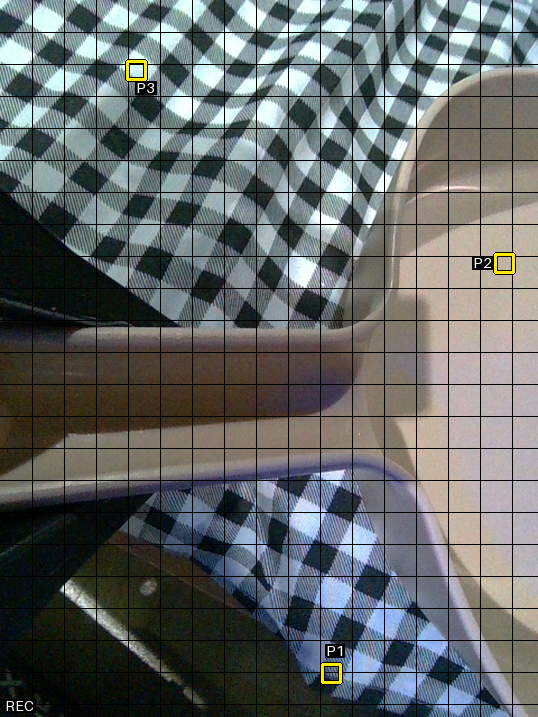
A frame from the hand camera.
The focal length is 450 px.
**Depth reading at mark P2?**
18.6 centimetres

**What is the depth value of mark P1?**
15.7 centimetres

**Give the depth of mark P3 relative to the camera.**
16.9 centimetres

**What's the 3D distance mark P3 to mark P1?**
23.3 centimetres

